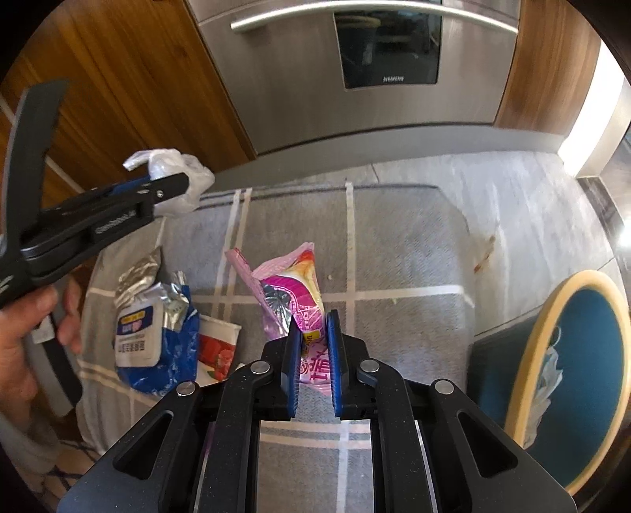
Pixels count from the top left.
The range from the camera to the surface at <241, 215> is 258 millimeters.
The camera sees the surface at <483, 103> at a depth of 371 millimeters.
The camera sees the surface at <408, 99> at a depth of 382 millimeters.
